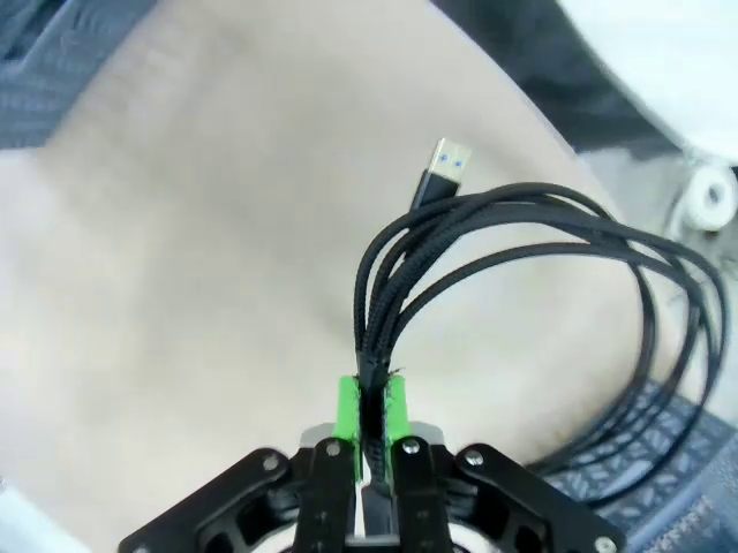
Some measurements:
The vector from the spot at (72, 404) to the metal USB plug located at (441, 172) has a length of 33.5 centimetres.
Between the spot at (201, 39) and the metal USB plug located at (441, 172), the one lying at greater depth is the spot at (201, 39).
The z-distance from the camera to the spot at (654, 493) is 20.4 centimetres.
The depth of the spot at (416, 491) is 8.5 centimetres.
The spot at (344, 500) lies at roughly 8.4 centimetres from the camera.
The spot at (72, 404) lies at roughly 27.5 centimetres from the camera.
